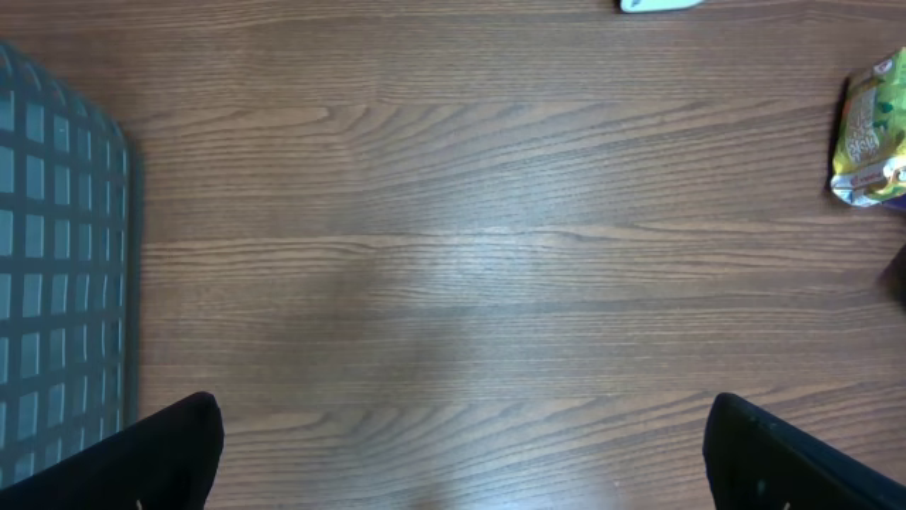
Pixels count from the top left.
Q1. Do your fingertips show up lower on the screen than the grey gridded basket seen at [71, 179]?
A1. yes

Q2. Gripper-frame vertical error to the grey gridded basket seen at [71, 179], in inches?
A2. down: 0.9

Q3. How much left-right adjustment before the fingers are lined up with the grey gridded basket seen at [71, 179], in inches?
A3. left: 10.8

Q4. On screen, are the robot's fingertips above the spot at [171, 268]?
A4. no

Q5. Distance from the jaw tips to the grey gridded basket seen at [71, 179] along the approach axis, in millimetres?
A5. 247

